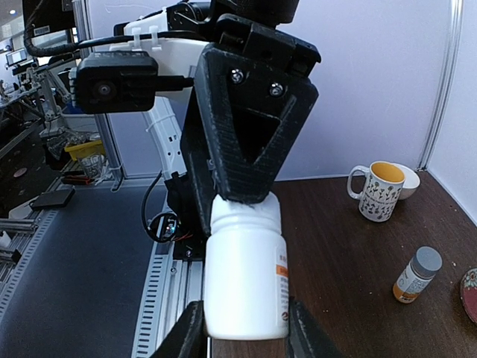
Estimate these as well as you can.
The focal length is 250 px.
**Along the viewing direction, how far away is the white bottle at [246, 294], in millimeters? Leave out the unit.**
75

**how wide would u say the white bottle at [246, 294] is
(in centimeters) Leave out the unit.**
3.0

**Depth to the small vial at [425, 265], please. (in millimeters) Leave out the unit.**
307

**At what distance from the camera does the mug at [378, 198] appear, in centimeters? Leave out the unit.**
49.7

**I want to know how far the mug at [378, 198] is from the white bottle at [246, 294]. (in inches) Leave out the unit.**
20.3

